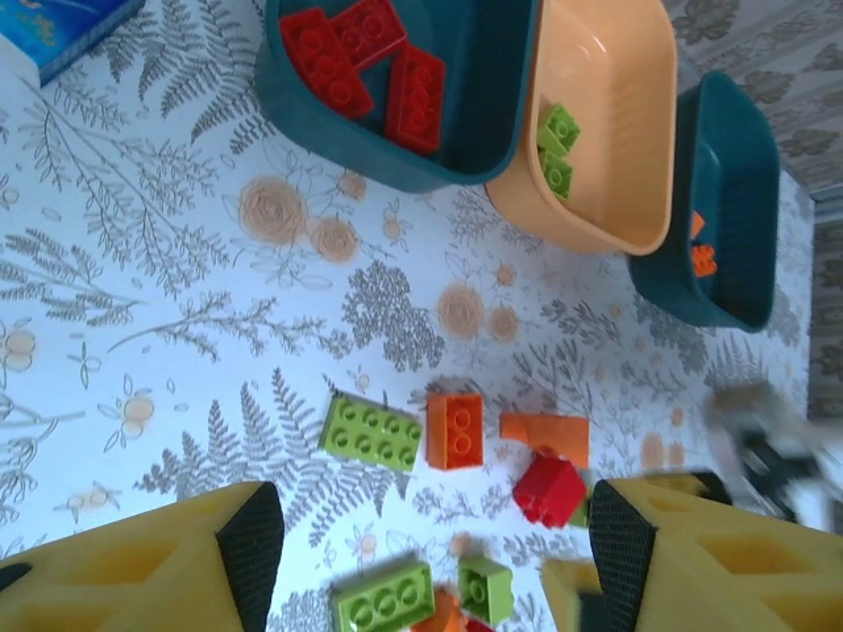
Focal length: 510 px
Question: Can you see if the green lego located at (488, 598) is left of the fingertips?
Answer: Nope.

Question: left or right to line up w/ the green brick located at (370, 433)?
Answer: left

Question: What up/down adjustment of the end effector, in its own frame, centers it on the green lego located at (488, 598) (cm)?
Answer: down by 24.0

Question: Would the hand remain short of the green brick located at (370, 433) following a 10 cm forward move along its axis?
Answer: Yep.

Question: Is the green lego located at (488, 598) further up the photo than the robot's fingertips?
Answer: Nope.

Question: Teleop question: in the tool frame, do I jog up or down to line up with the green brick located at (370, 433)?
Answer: down

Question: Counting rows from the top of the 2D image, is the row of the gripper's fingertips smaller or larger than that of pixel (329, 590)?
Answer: Smaller.

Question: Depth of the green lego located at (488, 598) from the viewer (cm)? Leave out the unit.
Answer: 33.4

